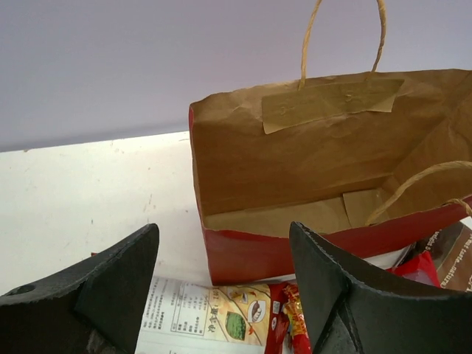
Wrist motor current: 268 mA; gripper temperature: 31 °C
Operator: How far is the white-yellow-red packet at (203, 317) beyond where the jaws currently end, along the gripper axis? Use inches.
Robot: 0.9
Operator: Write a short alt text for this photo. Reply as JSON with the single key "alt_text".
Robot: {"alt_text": "An open paper bag, red outside and brown inside, on a white surface beside colourful packets, with two black gripper fingers in front"}
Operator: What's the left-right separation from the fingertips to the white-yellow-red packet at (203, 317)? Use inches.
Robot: left: 1.4
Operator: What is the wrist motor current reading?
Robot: 268 mA
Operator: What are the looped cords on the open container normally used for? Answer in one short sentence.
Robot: They are handles for carrying it.
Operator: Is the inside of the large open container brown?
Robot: Yes, it's brown.
